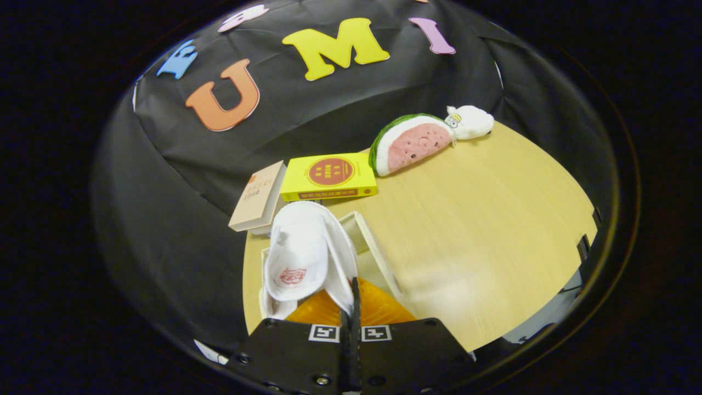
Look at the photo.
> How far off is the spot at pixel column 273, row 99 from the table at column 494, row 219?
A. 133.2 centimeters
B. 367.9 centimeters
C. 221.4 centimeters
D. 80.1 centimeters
D
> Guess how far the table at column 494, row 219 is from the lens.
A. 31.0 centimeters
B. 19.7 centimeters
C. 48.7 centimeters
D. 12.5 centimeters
A
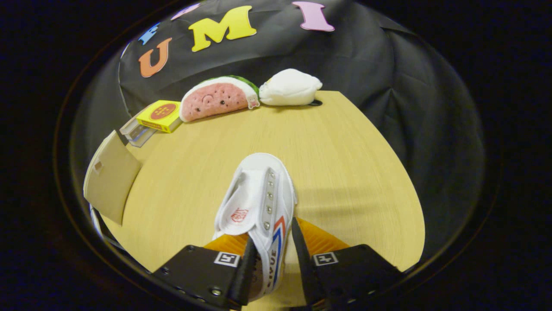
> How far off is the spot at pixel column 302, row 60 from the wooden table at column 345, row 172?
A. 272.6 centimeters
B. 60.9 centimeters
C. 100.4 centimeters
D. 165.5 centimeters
B
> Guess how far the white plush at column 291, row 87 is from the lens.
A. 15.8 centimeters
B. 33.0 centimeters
B
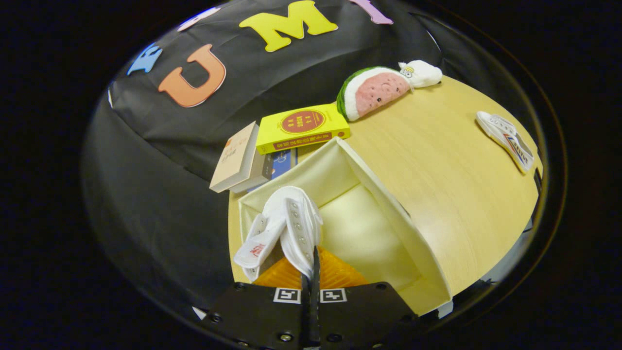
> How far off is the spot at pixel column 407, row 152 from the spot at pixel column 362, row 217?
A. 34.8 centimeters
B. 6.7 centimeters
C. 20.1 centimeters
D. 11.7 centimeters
C
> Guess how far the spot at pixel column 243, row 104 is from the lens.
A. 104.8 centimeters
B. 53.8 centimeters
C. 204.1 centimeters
B
